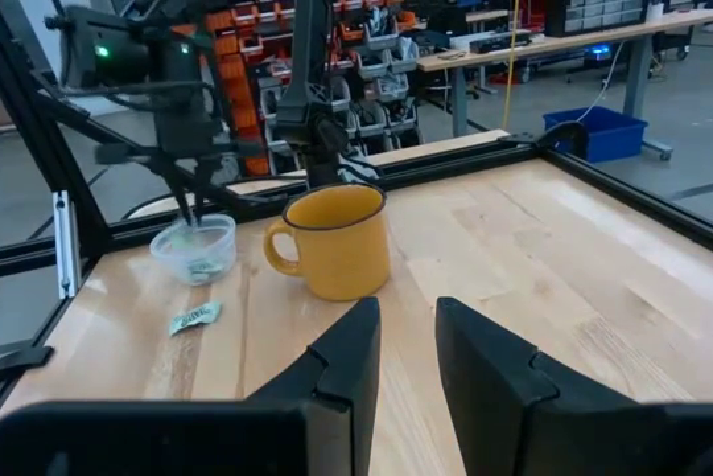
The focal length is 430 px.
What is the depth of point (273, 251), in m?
0.475
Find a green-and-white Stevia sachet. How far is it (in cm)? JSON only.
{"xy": [201, 315], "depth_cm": 47.1}
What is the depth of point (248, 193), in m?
0.709
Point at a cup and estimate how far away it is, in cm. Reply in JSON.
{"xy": [342, 206], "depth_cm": 48.7}
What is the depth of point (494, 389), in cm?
6.9
